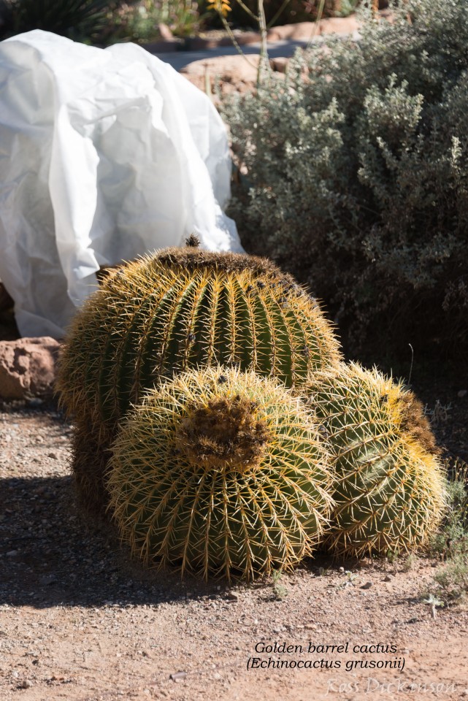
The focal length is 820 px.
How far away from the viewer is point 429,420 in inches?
175

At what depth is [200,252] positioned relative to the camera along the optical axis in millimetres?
3309

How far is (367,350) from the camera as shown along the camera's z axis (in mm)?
5070

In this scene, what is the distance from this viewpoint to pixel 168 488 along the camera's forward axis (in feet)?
9.16

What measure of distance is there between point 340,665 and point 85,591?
3.32 ft

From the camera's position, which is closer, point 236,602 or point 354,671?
point 354,671

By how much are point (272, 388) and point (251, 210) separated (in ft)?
8.52

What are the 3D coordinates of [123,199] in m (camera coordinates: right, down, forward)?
(-0.69, -0.95, 5.19)

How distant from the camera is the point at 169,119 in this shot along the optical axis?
5.15 meters

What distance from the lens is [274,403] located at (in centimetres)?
288

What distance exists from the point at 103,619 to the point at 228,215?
357cm

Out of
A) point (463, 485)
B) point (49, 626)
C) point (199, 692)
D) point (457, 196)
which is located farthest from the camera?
point (457, 196)

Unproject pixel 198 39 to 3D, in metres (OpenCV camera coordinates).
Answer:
(-0.51, -4.50, 11.94)

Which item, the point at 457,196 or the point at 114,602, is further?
the point at 457,196

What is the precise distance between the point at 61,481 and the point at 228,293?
140 cm

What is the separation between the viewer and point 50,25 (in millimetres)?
11594

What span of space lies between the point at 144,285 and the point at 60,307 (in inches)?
87.8

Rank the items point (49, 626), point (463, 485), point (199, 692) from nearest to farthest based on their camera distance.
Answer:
point (199, 692) → point (49, 626) → point (463, 485)

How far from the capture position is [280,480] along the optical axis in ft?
9.10

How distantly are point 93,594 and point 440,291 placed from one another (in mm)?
2701

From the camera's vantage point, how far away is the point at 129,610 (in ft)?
8.94

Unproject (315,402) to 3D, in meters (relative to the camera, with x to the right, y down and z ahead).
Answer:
(0.31, 0.20, 3.10)
